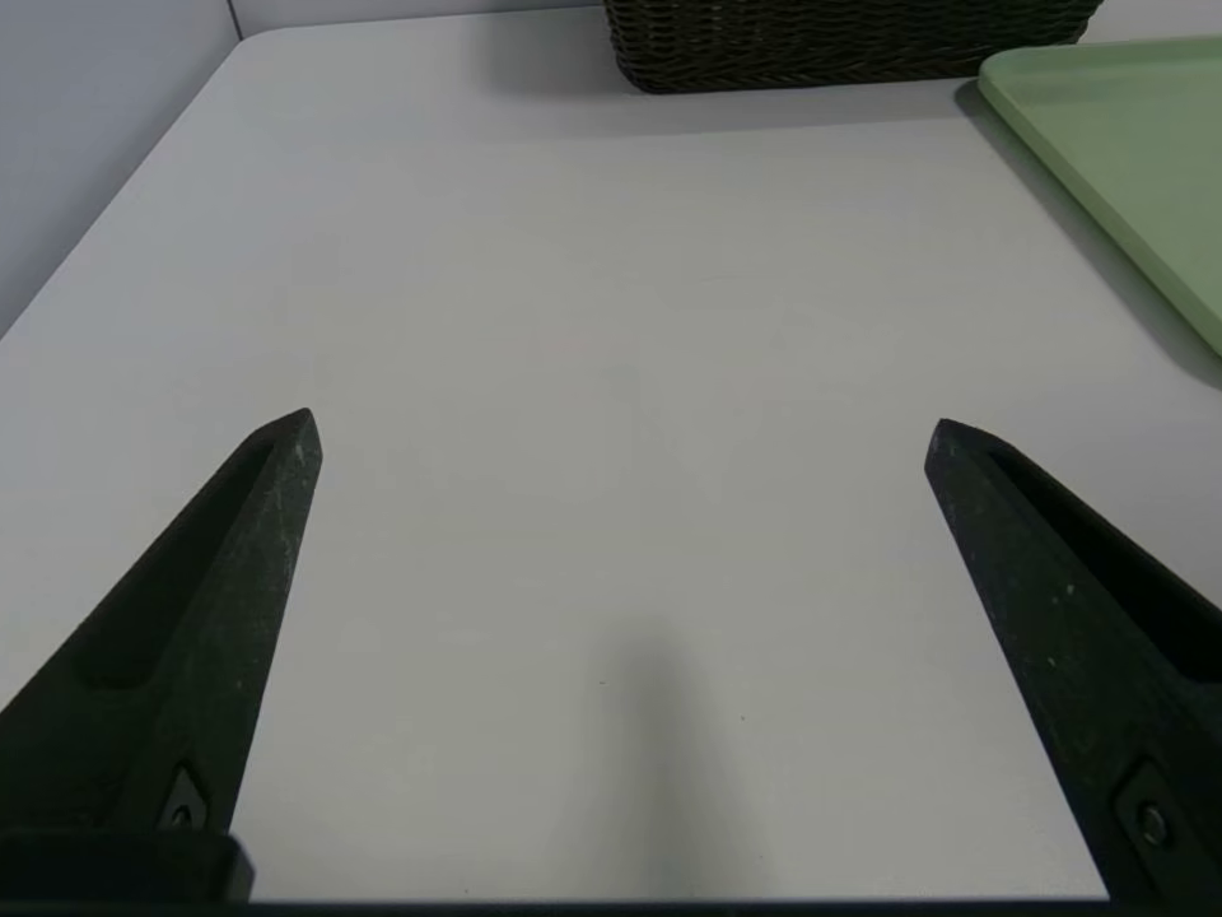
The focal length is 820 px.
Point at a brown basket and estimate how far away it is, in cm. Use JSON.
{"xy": [839, 38], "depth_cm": 41.0}
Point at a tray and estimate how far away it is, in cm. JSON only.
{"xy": [1208, 178], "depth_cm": 33.4}
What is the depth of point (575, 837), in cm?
17.0
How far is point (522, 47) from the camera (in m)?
0.507
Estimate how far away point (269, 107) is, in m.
0.465
